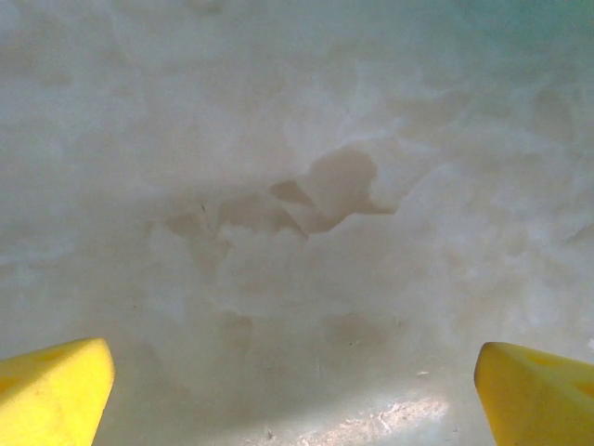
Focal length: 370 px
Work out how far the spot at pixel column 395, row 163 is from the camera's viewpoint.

14 centimetres or so.

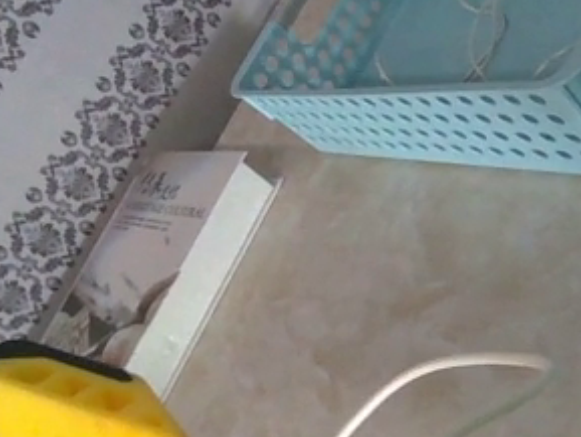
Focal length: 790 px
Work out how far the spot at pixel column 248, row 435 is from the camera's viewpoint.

48 centimetres or so.

